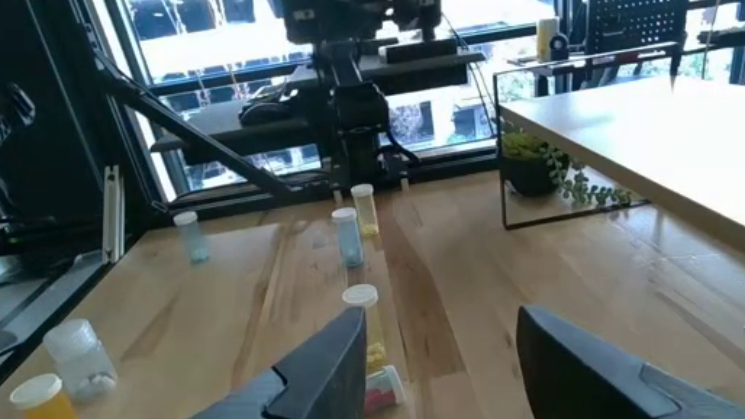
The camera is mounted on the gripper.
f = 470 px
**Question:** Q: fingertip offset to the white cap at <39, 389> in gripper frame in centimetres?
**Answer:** left: 25.0 cm; down: 13.9 cm; forward: 15.4 cm

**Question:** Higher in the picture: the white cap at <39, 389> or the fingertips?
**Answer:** the fingertips

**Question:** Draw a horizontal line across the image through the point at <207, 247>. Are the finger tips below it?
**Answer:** yes

